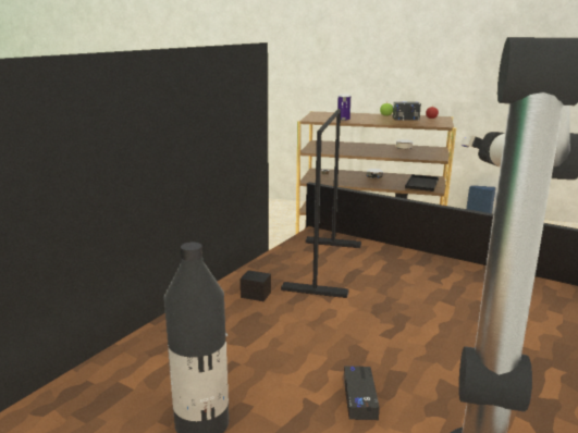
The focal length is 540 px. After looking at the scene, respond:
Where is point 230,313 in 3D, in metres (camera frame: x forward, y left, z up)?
(1.193, 0.132, -0.217)

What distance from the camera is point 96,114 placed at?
1.14 m

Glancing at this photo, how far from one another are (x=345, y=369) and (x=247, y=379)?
0.18 meters

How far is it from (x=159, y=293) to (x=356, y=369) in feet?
2.12

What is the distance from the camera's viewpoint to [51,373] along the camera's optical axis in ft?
3.80

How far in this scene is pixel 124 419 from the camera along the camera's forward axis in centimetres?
86.9

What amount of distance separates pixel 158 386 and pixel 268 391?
19.7 centimetres

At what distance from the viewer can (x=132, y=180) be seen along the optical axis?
49.52 inches

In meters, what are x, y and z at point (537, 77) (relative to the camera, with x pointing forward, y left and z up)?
(0.602, -0.271, 0.151)

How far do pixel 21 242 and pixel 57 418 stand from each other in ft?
1.18

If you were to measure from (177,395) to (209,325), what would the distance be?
134mm

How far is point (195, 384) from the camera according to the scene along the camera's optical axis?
78.8 cm

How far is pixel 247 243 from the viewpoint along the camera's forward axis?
5.677ft

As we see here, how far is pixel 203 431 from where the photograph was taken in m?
0.82

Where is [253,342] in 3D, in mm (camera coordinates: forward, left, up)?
(1088, 74, -255)

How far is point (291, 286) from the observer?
4.248 ft

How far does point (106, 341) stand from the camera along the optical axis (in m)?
1.28
